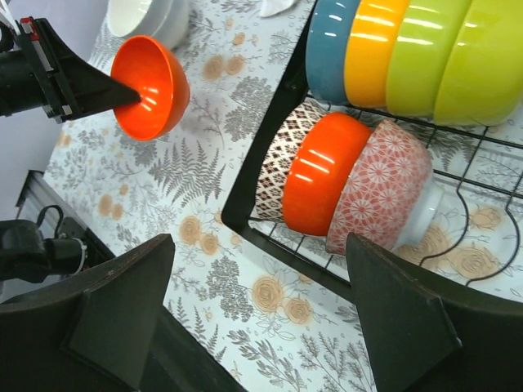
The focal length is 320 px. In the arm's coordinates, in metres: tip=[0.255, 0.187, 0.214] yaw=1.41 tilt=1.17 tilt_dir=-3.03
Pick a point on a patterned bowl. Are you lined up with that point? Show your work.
Patterned bowl: pixel (391, 195)
Spot straight below the gripper: (334, 251)
Gap right in the picture ≈ 0.044 m
Gap up in the picture ≈ 0.034 m
Picture right, in the arm's axes = (cos(yaw), sin(yaw)) = (cos(1.41), sin(1.41)) = (0.160, 0.987)
Picture up, in the arm's axes = (-sin(yaw), cos(yaw)) = (-0.987, 0.160)
Move = gap right × picture right + gap up × picture up = 0.044 × (0.160, 0.987) + 0.034 × (-0.987, 0.160) = (-0.027, 0.049) m
Goal = tip + move = (0.255, 0.187) + (-0.027, 0.049) = (0.228, 0.236) m
Length of the move = √((-0.027)² + 0.049²) = 0.056 m
Lined up (within 0.02 m)? 0.056 ≥ 0.02, so no
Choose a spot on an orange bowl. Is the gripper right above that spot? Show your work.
Orange bowl: pixel (145, 67)
Spot straight below the gripper: (334, 251)
Gap right in the picture ≈ -0.221 m
Gap up in the picture ≈ 0.224 m
Picture right, in the arm's axes = (cos(yaw), sin(yaw)) = (cos(1.41), sin(1.41)) = (0.160, 0.987)
Picture up, in the arm's axes = (-sin(yaw), cos(yaw)) = (-0.987, 0.160)
Move = gap right × picture right + gap up × picture up = -0.221 × (0.160, 0.987) + 0.224 × (-0.987, 0.160) = (-0.256, -0.182) m
Goal = tip + move = (0.255, 0.187) + (-0.256, -0.182) = (-0.001, 0.005) m
Length of the move = √((-0.256)² + (-0.182)²) = 0.314 m
Lined up (within 0.02 m)? 0.314 ≥ 0.02, so no
